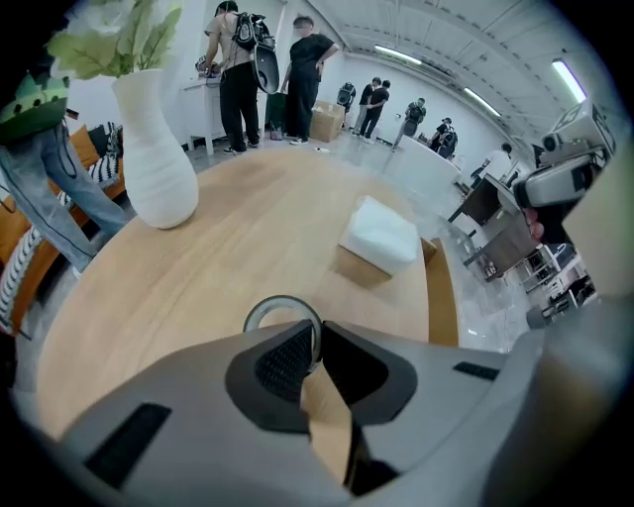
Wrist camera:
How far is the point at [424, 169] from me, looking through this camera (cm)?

The point at [424, 169] sits about 154.1 cm away.

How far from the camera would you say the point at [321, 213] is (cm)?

The depth is 25.7 cm.

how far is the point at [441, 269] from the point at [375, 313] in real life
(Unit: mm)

They're about 311 mm apart.

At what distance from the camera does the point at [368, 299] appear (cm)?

Somewhere near 17.6 cm.

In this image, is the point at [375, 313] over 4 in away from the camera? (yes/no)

Yes

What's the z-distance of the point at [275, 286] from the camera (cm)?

Looks like 16.2 cm.

